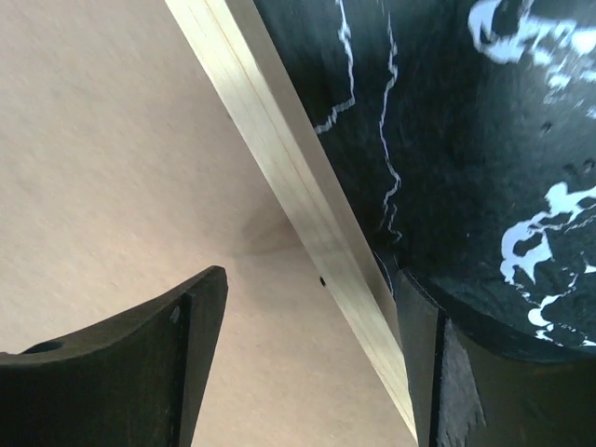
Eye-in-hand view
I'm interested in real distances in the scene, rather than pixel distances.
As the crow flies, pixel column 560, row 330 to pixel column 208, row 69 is 0.15 meters.
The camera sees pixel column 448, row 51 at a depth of 0.10 meters.
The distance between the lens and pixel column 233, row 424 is 0.26 meters.
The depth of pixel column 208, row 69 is 0.12 meters.
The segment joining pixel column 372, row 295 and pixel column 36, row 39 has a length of 0.14 meters.
